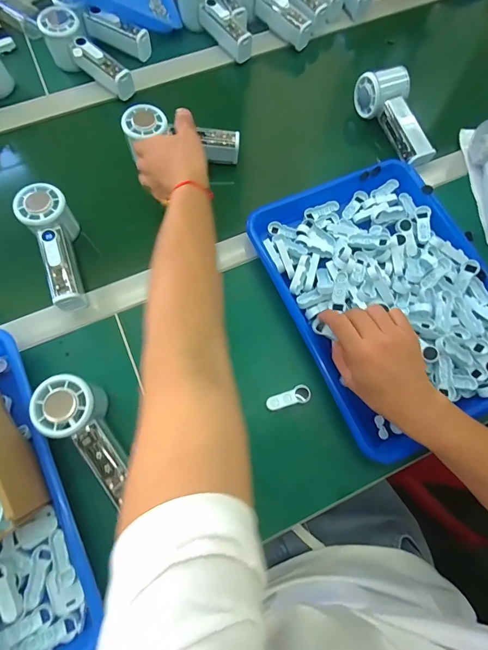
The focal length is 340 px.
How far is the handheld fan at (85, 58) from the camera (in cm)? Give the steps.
Edges: (41, 11), (125, 101)
Physical size ≈ 18.6 cm
Apparent size = √((125 − 41)² + (101 − 11)²) = 123 px
Distance from the camera = focal length × physical size ÷ apparent size = 340 × 18.6 ÷ 123 = 51.4 cm
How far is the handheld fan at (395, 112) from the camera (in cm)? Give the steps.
Edges: (382, 69), (416, 165)
Physical size ≈ 14.8 cm
Apparent size = √((416 − 382)² + (165 − 69)²) = 102 px
Distance from the camera = focal length × physical size ÷ apparent size = 340 × 14.8 ÷ 102 = 49.3 cm
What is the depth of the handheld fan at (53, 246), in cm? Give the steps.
Edges: (30, 184), (84, 307)
Physical size ≈ 16.4 cm
Apparent size = √((84 − 30)² + (307 − 184)²) = 134 px
Distance from the camera = focal length × physical size ÷ apparent size = 340 × 16.4 ÷ 134 = 41.6 cm
